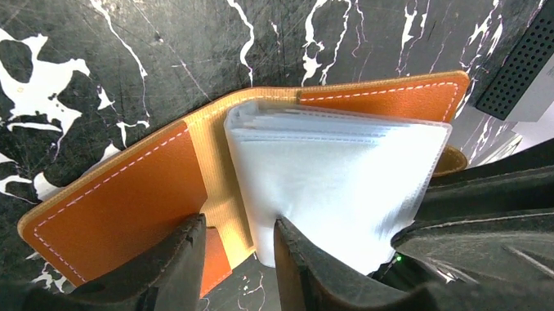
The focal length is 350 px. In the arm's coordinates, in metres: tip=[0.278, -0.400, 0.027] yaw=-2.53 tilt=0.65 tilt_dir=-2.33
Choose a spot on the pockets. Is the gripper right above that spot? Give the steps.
Pockets: pixel (337, 164)
Going straight down, the gripper lands at: (225, 209)
Gap right in the image: about 0.024 m
Gap up in the image: about 0.037 m
Image right, in the arm's axes = (cos(yaw), sin(yaw)) = (cos(-2.53), sin(-2.53)) = (-0.819, -0.574)
Image up, in the arm's axes = (-sin(yaw), cos(yaw)) = (0.574, -0.819)
Move = gap right * image right + gap up * image up = 0.024 * (-0.819, -0.574) + 0.037 * (0.574, -0.819) = (0.002, -0.044) m
Target = tip + move = (0.278, -0.400) + (0.002, -0.044) = (0.280, -0.444) m
Length of the move = sqrt(0.002^2 + (-0.044)^2) = 0.044 m
Lined up (within 0.02 m)? 0.044 >= 0.02, so no
